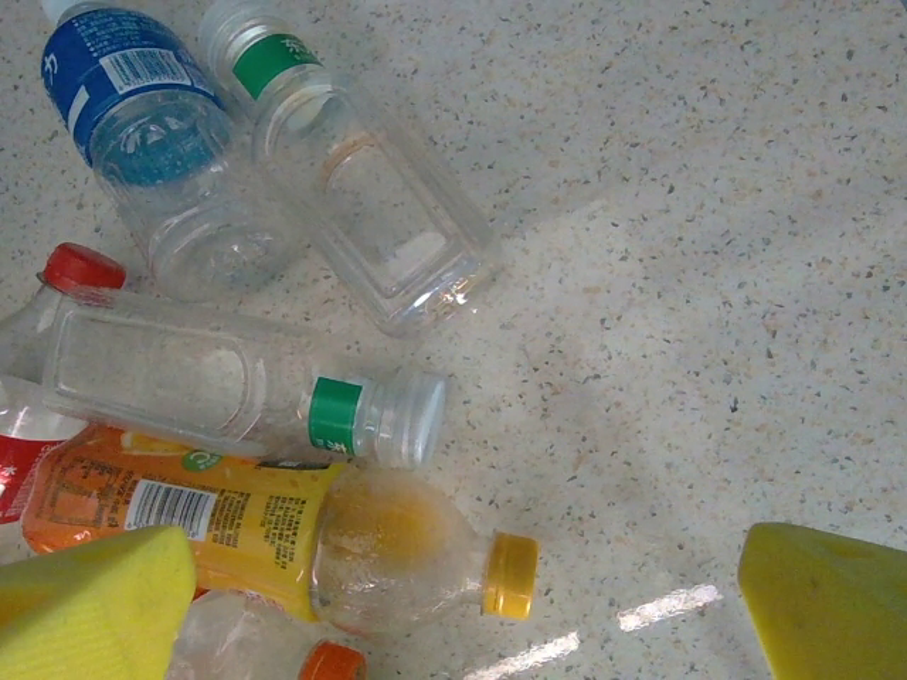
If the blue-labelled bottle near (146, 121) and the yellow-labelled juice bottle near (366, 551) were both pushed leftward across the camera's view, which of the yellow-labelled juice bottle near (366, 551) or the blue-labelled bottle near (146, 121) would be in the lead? the blue-labelled bottle
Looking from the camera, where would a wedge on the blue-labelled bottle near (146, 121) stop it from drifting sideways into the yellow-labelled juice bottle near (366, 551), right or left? right
